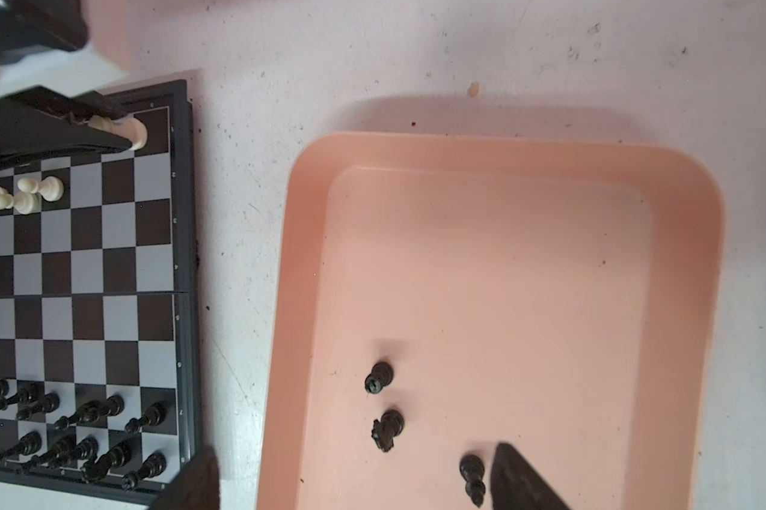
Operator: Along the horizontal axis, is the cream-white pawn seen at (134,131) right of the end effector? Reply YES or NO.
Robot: NO
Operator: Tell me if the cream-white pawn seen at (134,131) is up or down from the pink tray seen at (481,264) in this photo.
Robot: Up
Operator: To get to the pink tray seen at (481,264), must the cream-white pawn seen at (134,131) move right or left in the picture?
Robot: Right
